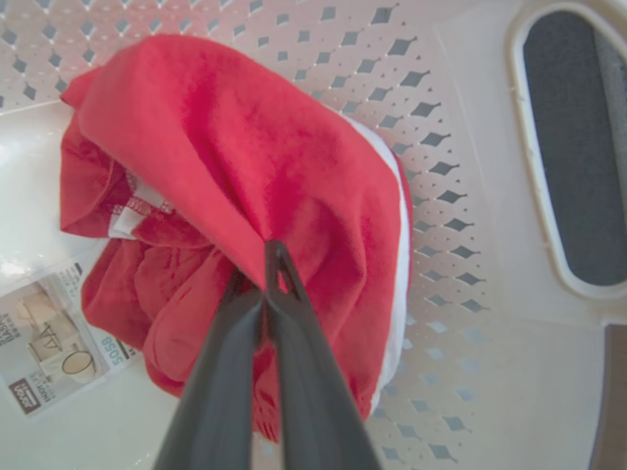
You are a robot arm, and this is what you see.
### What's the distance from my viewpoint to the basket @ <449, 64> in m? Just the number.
0.113

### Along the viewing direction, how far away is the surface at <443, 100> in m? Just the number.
0.120

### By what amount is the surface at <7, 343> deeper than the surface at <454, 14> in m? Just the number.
0.034

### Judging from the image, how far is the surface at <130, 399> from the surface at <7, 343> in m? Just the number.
0.066

